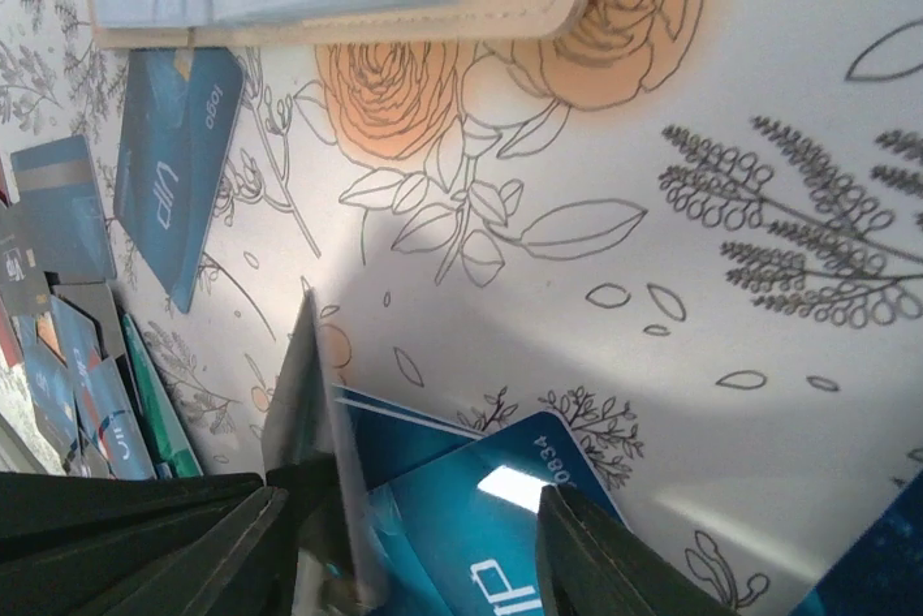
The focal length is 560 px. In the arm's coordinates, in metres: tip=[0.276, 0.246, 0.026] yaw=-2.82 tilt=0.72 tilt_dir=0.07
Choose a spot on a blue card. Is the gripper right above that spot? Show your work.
Blue card: pixel (185, 84)
Going straight down, the gripper lands at: (484, 473)
Gap right in the picture ≈ -0.096 m
Gap up in the picture ≈ 0.079 m
Picture right, in the arm's axes = (cos(yaw), sin(yaw)) = (cos(-2.82), sin(-2.82)) = (-0.949, -0.316)
Picture up, in the arm's axes = (-sin(yaw), cos(yaw)) = (0.316, -0.949)
Move = gap right × picture right + gap up × picture up = -0.096 × (-0.949, -0.316) + 0.079 × (0.316, -0.949) = (0.116, -0.045) m
Target = tip + move = (0.276, 0.246) + (0.116, -0.045) = (0.392, 0.201) m
Distance to move = √(0.116² + (-0.045)²) = 0.124 m
Lined up (within 0.02 m)? 0.124 ≥ 0.02, so no
